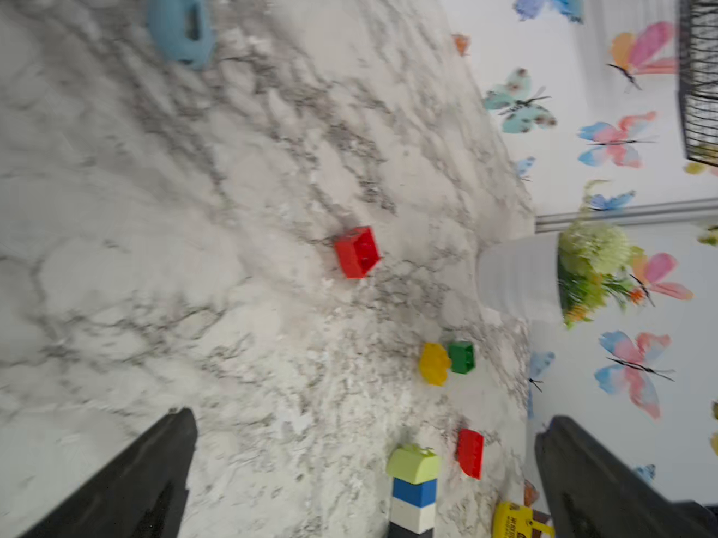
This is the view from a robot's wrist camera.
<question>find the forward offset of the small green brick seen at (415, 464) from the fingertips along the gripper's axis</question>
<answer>Approximately 0.145 m.</answer>
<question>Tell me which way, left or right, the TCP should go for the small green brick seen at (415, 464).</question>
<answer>Right.</answer>
